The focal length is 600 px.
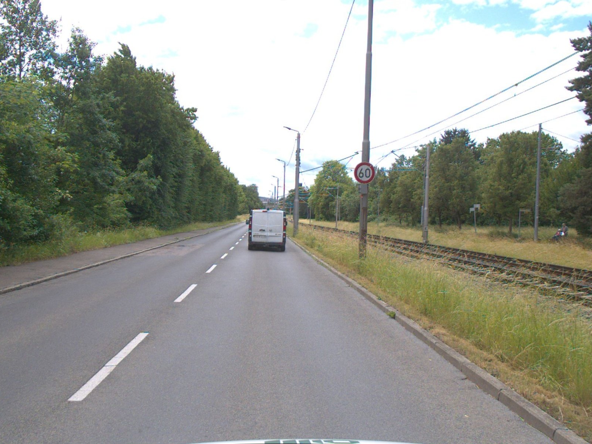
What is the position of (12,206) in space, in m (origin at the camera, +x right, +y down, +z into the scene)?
(-7.99, -0.42, 16.61)

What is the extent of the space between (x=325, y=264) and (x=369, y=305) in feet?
30.9

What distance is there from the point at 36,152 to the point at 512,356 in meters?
16.4

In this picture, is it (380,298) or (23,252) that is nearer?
(380,298)

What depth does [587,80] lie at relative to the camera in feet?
134

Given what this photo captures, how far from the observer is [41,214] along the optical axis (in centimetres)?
1718

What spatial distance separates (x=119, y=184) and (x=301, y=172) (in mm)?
19309

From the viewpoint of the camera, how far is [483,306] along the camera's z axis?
26.3ft

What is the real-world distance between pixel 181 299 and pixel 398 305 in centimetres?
404

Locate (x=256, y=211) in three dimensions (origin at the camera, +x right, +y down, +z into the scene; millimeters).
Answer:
(-1874, -480, 28407)

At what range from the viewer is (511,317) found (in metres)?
6.71

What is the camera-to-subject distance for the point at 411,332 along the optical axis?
849cm

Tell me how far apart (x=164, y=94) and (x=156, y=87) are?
1.25 m

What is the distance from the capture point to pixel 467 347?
7001mm

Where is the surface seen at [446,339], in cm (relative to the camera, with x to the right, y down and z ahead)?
(189, 140, 754)

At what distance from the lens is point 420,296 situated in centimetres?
1031

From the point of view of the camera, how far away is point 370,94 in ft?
55.2

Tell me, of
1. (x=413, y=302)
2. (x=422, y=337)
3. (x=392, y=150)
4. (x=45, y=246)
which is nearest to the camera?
(x=422, y=337)

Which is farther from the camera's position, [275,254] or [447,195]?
[447,195]

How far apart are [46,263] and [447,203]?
57600mm

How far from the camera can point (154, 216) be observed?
44.8m

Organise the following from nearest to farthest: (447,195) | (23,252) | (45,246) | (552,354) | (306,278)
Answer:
(552,354), (306,278), (23,252), (45,246), (447,195)

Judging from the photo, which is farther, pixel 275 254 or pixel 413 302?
pixel 275 254
